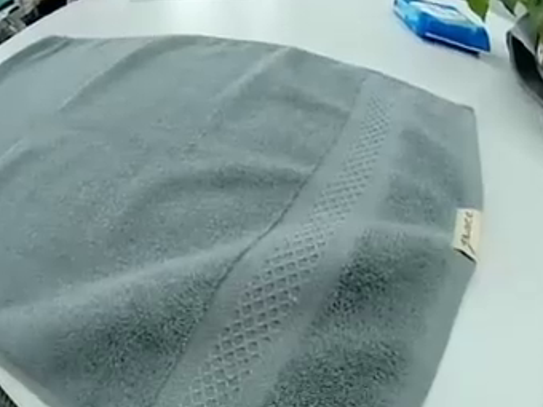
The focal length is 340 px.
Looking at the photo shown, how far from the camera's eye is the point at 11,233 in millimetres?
171

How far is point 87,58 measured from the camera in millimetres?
356

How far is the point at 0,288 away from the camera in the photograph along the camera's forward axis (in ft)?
0.473

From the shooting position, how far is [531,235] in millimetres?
167

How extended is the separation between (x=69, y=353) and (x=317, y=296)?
0.115m

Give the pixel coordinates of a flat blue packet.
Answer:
(443,23)

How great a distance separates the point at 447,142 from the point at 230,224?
0.162m

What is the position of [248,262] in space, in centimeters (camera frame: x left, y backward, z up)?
(1.0, -15.1, -2.7)

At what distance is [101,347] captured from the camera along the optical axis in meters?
0.123

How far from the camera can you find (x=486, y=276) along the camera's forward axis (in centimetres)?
14.7

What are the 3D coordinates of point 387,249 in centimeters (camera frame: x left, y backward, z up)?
(-5.5, -15.4, -2.0)

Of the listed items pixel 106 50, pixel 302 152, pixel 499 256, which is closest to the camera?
pixel 499 256

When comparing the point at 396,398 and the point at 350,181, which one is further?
the point at 350,181

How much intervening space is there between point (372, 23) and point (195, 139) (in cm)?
34.7

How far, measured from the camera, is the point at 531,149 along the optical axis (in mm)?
234

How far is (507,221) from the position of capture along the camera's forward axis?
0.173m

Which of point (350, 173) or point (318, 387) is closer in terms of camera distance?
point (318, 387)

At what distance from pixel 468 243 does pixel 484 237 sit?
0.055ft
